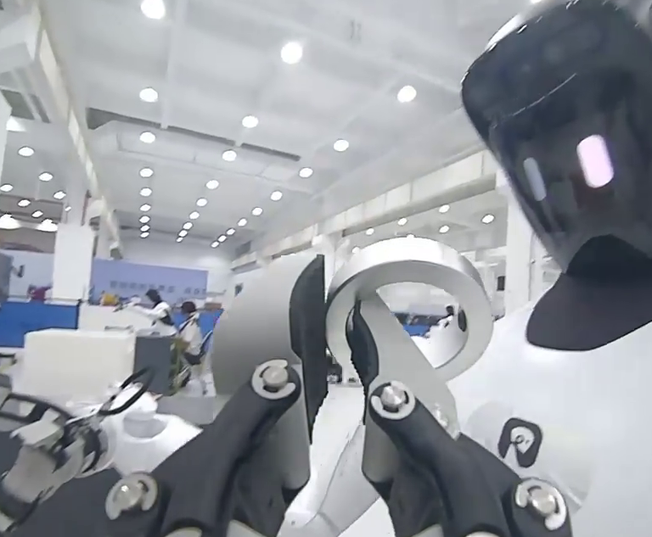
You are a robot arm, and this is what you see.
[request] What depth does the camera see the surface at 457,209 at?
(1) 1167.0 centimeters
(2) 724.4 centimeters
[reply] 2
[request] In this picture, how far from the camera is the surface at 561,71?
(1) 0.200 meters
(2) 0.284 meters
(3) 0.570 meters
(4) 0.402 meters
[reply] 2
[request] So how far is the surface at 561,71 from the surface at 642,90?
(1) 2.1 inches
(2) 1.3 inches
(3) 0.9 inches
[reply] 1
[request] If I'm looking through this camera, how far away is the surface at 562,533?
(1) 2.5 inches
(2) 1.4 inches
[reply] 1
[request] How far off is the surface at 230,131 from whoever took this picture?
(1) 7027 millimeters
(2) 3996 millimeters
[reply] 1
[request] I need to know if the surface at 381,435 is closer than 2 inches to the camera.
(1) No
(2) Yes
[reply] 1
